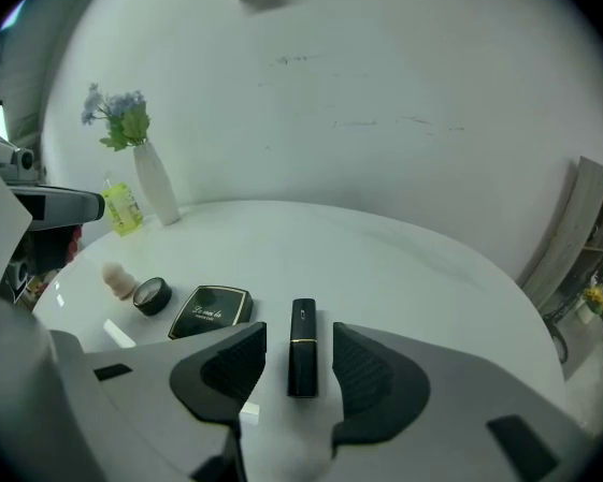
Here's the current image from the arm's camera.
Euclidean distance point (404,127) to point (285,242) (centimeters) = 34.9
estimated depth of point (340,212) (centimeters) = 32.1
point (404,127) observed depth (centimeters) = 27.7
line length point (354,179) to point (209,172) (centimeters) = 39.7
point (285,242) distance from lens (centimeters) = 24.5
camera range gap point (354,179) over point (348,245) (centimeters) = 13.8
